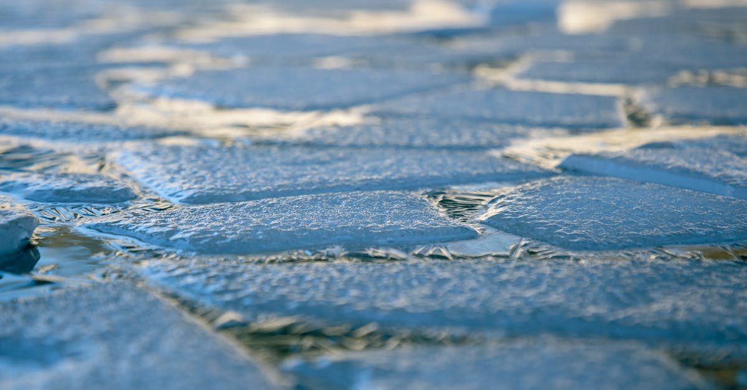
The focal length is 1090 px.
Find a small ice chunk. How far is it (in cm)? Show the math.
Position in the image: (307, 170)
Edges: (124, 167), (549, 173)
Size in the image = √((549 − 124)² + (173 − 167)²) = 425 px
Actual size ≈ 42.0 cm
Distance = focal length × actual size ÷ size in the image = 1090 × 42.0 ÷ 425 = 107.7 cm
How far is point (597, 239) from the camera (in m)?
0.906
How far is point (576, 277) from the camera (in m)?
0.835
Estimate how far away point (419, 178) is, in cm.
105.6
